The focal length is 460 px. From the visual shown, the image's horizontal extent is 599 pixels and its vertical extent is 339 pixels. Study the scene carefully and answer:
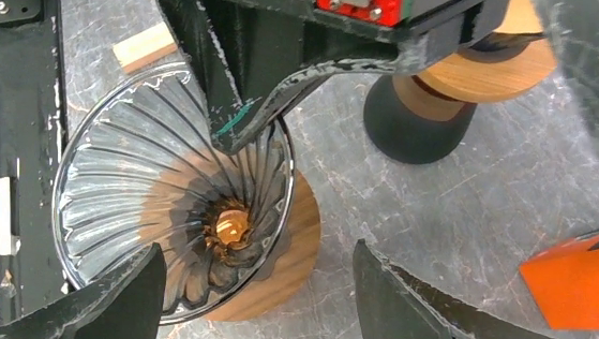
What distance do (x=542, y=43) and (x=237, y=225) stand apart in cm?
20.8

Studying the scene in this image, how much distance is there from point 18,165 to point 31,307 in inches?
4.99

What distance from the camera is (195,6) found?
0.16 metres

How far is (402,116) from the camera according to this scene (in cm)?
36.2

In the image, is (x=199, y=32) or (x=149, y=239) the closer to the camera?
(x=199, y=32)

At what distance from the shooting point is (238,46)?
161mm

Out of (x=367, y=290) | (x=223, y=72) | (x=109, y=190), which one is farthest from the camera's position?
(x=109, y=190)

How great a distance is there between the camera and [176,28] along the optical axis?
165mm

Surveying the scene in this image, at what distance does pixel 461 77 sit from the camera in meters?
0.28

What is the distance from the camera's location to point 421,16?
9.9cm

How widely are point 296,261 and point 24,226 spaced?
273 millimetres

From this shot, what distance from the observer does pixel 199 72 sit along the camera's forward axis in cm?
17.8

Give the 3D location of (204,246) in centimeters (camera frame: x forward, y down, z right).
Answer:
(24.3, 4.1, -5.1)

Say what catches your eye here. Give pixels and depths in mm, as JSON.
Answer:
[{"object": "dripper", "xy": [165, 210], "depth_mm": 228}]

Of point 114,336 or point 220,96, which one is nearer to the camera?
point 114,336

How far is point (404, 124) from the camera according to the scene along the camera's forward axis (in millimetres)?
366

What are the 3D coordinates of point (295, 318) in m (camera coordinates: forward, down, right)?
(0.368, 0.120, -0.004)

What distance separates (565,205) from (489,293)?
104mm
